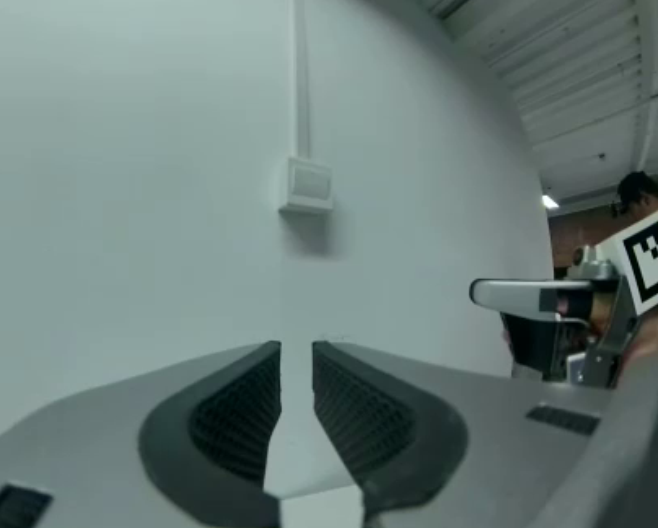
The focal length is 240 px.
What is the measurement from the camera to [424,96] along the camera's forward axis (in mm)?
691

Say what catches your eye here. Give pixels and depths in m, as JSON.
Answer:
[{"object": "bare wall", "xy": [90, 167], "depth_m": 0.232}, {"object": "small white box", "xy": [307, 188], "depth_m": 0.377}]

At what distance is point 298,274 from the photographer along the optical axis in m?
0.41

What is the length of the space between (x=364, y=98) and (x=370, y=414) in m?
0.64

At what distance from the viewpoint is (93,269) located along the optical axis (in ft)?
0.80

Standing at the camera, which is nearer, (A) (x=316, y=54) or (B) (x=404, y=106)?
(A) (x=316, y=54)

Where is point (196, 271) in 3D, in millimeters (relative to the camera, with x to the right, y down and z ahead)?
(-189, 15, 322)

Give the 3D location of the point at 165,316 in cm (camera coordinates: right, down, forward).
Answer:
(-22.3, 8.1, 29.7)

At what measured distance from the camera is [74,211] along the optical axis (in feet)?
0.73

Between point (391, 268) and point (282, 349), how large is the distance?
0.938 ft

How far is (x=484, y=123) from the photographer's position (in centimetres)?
97.8

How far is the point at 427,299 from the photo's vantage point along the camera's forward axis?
60.6cm

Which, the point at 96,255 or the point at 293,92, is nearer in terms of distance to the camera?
the point at 96,255

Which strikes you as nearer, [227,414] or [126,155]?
[227,414]

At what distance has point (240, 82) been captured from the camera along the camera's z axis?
357 millimetres

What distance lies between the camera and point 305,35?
0.44 m

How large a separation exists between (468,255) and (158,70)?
0.91 metres

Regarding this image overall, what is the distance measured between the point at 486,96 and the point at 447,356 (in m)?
1.34
